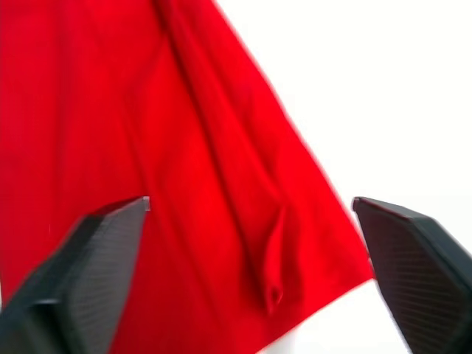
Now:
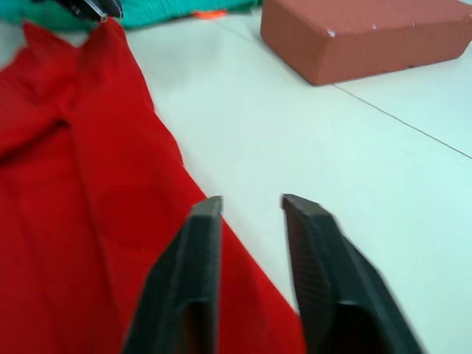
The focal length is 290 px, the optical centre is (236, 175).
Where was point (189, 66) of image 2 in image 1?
out of view
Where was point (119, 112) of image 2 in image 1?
out of view
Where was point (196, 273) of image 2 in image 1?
on the gripper
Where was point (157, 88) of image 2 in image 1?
out of view
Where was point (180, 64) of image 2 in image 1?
out of view
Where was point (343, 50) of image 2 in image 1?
out of view
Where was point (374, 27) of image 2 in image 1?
out of view
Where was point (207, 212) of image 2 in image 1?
on the gripper
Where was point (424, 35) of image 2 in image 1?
out of view
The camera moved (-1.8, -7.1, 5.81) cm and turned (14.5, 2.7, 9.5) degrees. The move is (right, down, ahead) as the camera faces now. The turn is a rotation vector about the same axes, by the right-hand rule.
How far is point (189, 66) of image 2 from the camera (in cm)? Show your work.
Match in image 1: out of view, so can't triangulate
Depth by eye: about 29.9 cm
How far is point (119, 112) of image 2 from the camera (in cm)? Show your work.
Match in image 1: out of view, so can't triangulate
Depth by eye: about 20.7 cm
